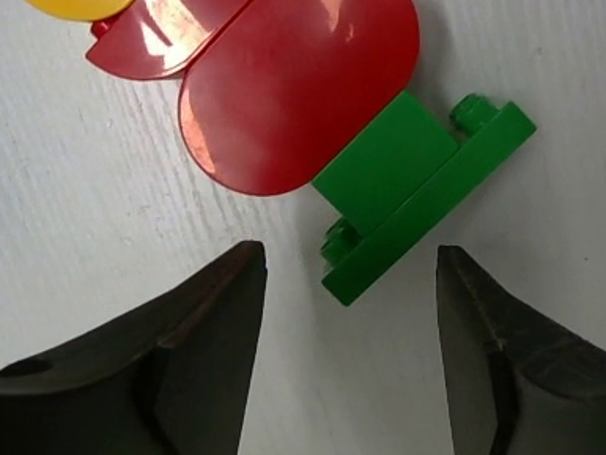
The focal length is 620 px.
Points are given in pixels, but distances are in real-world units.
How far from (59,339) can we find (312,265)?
0.082 meters

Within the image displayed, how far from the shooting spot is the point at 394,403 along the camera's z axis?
7.59 inches

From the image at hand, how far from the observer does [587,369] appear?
73 mm

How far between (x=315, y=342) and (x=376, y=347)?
0.061 ft

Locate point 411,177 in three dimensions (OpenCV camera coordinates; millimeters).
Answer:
(26, -12, 145)

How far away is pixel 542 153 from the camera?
0.555 ft

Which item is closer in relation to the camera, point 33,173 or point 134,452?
point 134,452

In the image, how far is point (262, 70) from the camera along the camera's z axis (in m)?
0.142

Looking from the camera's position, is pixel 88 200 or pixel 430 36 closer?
pixel 430 36

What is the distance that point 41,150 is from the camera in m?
0.186

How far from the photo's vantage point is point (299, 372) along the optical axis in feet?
0.636

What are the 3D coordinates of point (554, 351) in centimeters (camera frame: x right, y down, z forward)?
(3.4, 1.7, 8.0)

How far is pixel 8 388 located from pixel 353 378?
0.445 ft

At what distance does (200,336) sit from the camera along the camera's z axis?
0.103 m

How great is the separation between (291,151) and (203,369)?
0.060 metres

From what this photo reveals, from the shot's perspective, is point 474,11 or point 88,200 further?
point 88,200

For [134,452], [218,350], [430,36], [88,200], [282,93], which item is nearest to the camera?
[134,452]

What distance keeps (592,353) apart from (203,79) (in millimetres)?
103

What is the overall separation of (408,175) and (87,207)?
9.8cm

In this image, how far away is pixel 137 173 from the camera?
185 millimetres

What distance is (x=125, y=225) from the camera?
0.620 ft

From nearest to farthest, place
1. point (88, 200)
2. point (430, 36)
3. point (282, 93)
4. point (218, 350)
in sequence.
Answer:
point (218, 350) → point (282, 93) → point (430, 36) → point (88, 200)

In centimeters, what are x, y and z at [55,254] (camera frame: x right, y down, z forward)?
(-7.3, 0.8, 19.4)
